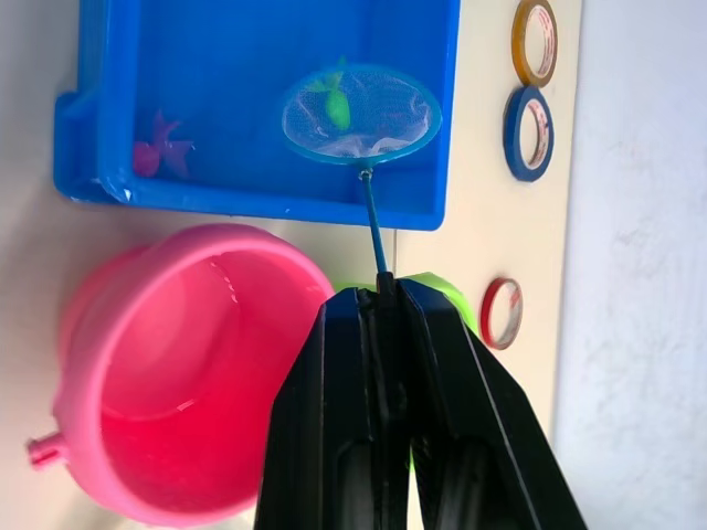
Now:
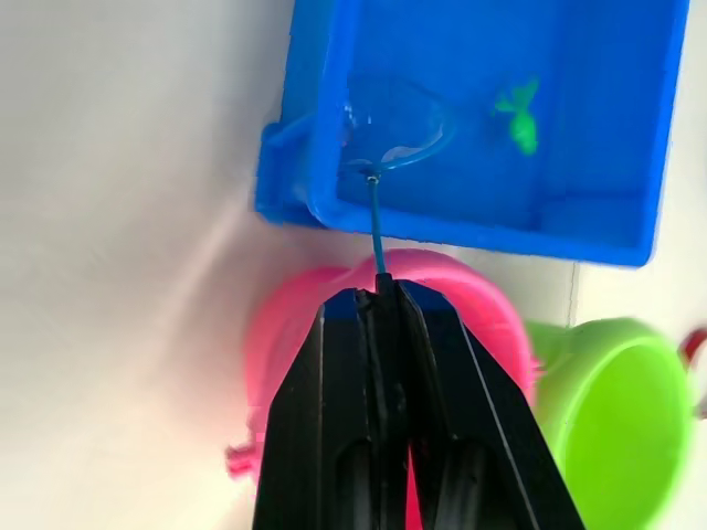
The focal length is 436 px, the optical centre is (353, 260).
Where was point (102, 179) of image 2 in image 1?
out of view
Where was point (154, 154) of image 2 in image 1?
out of view
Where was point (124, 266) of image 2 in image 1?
out of view
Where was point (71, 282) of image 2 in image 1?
out of view
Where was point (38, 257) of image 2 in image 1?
out of view
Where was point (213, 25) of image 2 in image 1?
out of view
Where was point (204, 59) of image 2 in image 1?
out of view
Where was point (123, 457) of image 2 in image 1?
out of view
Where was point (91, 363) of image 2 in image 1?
out of view
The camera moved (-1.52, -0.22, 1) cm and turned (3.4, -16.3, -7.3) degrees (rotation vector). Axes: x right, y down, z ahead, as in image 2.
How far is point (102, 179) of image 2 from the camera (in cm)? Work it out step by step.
Match in image 1: out of view, so can't triangulate
Estimated depth ≈ 18.5 cm
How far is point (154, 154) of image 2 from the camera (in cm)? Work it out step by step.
Match in image 1: out of view, so can't triangulate
Estimated depth ≈ 19.3 cm
